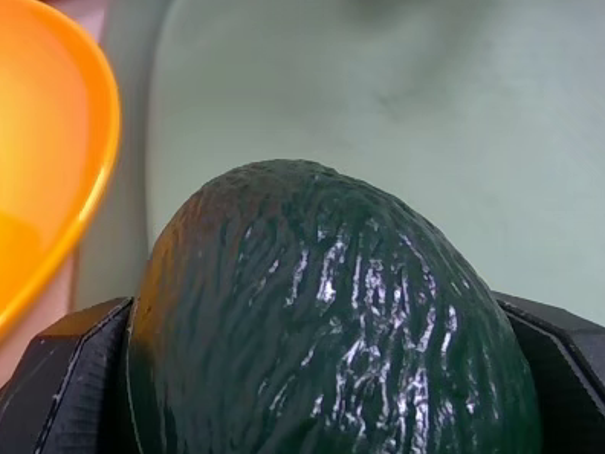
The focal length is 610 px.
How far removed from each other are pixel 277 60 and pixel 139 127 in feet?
0.175

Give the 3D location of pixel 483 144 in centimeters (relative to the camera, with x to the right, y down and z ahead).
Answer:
(5.0, -2.3, 17.2)

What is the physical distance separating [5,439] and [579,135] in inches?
6.54

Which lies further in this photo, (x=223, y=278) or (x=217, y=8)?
(x=217, y=8)

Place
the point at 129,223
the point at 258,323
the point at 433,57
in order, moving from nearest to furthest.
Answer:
the point at 258,323
the point at 129,223
the point at 433,57

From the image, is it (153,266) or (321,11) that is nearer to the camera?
(153,266)

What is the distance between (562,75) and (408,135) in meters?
0.060

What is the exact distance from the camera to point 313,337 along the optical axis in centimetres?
6.7

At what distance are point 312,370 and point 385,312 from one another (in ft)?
0.039

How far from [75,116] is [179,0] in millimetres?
86

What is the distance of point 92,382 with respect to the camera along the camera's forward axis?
74mm

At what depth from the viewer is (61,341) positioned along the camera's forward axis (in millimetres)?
75

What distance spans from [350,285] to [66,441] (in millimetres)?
37

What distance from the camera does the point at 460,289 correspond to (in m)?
0.078

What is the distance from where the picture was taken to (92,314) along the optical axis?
86 millimetres

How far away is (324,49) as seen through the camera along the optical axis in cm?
20.7

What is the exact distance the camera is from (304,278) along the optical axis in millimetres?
72

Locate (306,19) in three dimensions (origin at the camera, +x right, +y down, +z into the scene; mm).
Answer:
(1, -75, 221)

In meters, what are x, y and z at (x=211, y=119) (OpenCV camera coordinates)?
(-0.027, -0.031, 0.178)

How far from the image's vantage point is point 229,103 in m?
0.184

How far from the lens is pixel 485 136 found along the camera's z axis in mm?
175

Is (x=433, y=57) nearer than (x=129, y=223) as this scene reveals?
No

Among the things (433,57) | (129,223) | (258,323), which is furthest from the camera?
(433,57)
